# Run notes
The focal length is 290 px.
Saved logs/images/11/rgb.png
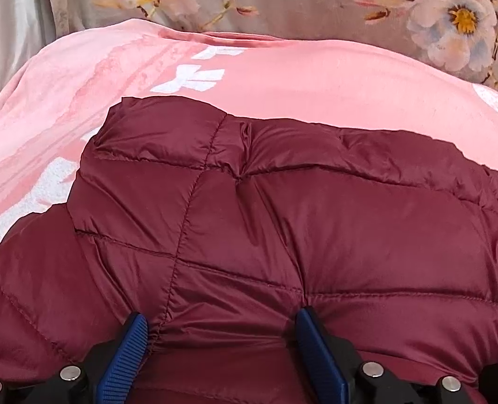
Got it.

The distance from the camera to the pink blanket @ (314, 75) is 15.8 inches.
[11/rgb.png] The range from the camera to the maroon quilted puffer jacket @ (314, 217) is 5.0 inches.
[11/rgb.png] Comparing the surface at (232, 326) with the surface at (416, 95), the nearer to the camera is the surface at (232, 326).
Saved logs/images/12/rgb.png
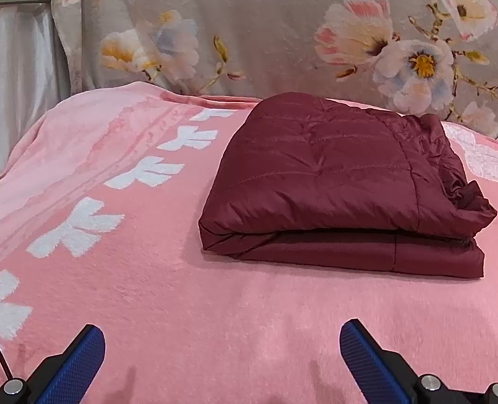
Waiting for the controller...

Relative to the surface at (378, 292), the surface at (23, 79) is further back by 12.0 inches.
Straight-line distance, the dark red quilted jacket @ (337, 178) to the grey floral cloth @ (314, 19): 19.4 inches.
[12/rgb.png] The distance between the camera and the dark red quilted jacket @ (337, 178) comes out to 8.2 inches.
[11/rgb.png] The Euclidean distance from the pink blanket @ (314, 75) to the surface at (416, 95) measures 6.3 inches.
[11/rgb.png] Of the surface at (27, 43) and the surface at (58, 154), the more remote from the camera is the surface at (27, 43).
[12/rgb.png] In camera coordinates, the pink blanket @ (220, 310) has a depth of 7.2 inches.
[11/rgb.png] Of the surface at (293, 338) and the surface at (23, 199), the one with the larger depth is the surface at (23, 199).
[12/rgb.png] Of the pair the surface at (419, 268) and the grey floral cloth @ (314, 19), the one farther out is the grey floral cloth @ (314, 19).
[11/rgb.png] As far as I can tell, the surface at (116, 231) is 4.9 inches from the camera.
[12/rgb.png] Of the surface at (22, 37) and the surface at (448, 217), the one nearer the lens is the surface at (448, 217).
